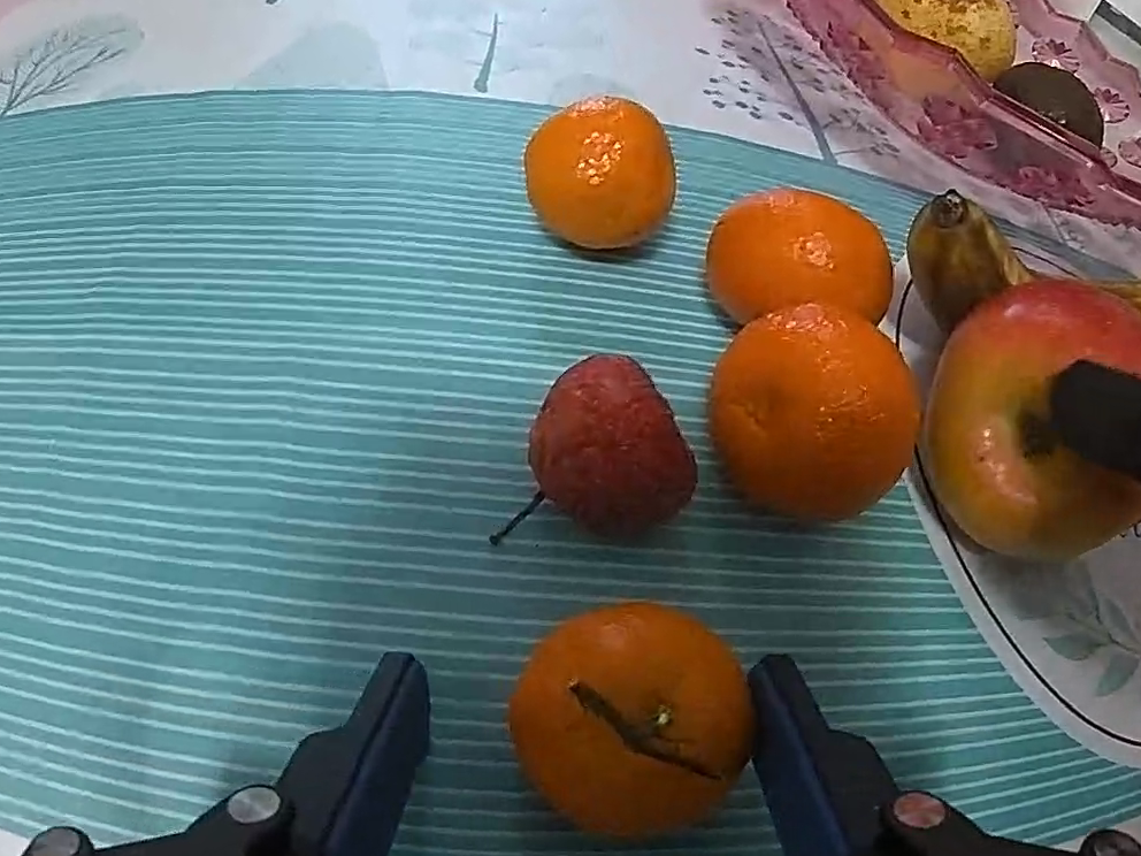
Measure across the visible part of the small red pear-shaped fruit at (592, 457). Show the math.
True size ≈ 3.3 cm
Edge pixels: (590, 356), (594, 533)
Size in pixels = √((594 - 590)² + (533 - 356)²) = 177 px
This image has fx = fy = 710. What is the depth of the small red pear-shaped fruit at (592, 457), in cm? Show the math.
Depth = focal length × true size / size in pixels = 710 × 3.3 / 177 = 13.2 cm
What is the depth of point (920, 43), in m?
0.158
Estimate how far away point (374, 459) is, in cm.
14.6
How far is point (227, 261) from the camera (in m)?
0.163
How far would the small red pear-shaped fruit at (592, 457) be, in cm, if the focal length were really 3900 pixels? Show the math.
Depth = focal length × true size / size in pixels = 3900 × 3.3 / 177 = 72.7 cm
